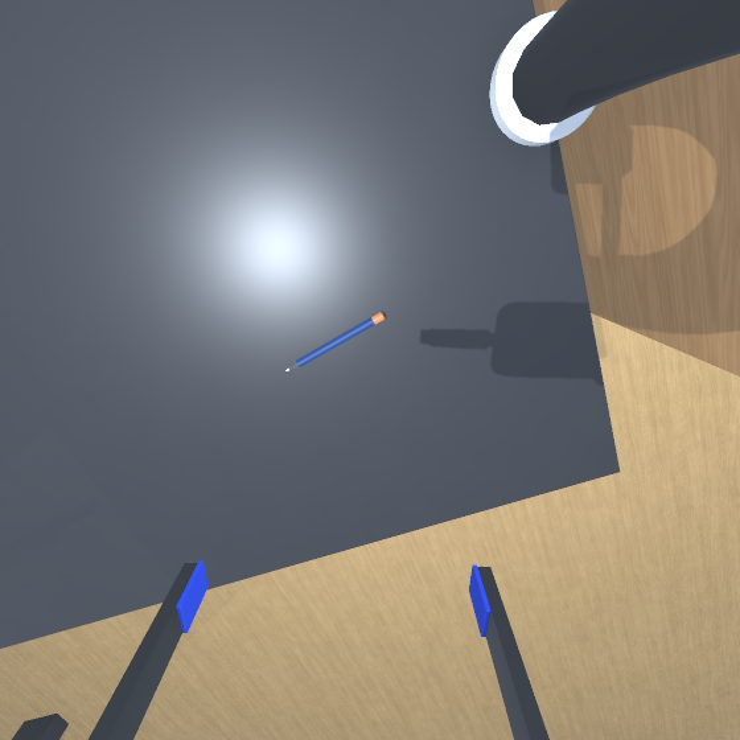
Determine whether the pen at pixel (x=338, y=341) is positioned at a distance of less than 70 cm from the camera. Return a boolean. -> True
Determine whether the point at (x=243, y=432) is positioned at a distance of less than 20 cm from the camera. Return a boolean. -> False
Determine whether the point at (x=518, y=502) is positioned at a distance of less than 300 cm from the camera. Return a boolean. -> True
